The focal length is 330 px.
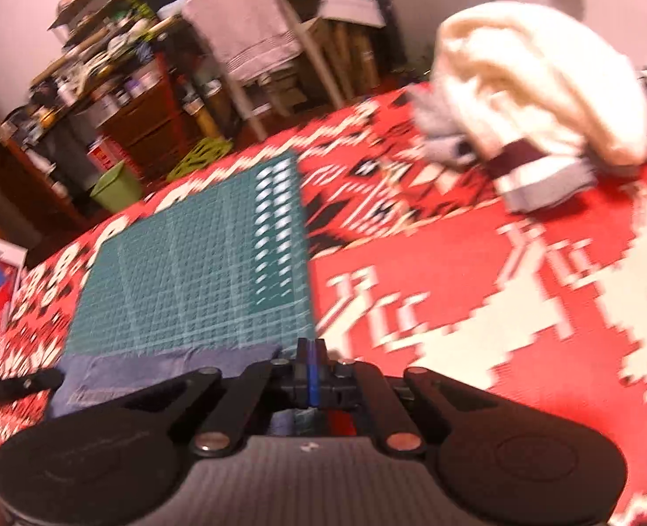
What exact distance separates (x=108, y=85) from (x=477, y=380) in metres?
1.929

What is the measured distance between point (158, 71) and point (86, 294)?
1.495 meters

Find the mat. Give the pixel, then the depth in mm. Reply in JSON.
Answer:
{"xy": [198, 259], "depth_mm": 272}

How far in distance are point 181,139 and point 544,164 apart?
1.734m

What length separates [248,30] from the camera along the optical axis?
831 millimetres

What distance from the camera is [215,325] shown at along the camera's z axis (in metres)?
0.219

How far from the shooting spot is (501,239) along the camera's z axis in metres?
0.180

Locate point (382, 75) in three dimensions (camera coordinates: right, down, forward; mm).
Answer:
(306, -944, 1447)

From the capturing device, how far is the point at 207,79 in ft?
4.591

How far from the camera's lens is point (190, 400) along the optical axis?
2.69 inches

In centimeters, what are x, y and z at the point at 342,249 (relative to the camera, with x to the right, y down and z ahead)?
(1.3, -0.9, 22.3)

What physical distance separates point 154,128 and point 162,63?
0.374 m

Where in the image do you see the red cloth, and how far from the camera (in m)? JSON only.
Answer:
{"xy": [475, 294], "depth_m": 0.167}

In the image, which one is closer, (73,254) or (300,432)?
(300,432)

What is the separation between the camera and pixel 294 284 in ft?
0.710

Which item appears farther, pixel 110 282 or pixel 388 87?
pixel 388 87

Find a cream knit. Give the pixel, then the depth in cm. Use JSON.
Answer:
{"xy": [532, 74], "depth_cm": 14.1}

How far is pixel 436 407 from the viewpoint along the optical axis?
0.067 metres

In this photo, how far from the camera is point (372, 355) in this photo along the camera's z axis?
0.555 feet

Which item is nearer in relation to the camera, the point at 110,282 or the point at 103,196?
the point at 110,282
